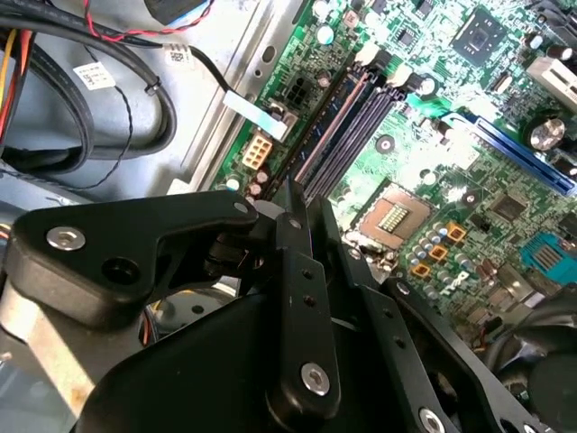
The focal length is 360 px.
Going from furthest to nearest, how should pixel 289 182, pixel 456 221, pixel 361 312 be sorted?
pixel 456 221, pixel 289 182, pixel 361 312

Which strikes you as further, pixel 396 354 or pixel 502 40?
pixel 502 40

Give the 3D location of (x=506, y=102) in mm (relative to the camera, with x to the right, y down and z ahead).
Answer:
(129, -67, 208)

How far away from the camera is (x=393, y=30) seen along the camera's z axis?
0.185 meters

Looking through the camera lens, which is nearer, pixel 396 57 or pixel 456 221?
pixel 396 57

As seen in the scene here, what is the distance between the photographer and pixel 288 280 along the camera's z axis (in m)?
0.085

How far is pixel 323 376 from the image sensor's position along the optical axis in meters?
0.063

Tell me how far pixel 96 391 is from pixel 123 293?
0.016 meters

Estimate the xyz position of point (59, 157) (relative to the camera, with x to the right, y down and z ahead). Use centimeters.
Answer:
(-12.9, -3.3, 19.9)

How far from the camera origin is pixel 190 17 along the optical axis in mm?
186

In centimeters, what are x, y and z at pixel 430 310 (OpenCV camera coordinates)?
(4.5, 3.0, 11.1)

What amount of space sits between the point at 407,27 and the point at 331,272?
146mm

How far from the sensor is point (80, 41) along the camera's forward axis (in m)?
0.166

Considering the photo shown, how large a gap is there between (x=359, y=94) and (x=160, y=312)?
8.90 inches

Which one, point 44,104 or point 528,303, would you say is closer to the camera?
point 44,104

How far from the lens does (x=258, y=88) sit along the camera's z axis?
20.5 cm

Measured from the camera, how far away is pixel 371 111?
200mm

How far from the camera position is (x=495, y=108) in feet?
0.690

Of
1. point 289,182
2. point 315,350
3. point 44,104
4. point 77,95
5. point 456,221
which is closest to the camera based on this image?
point 315,350

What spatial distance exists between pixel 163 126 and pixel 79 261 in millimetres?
167

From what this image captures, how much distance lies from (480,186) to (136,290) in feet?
0.769

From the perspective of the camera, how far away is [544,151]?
0.222 metres

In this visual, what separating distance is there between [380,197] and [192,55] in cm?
14.1
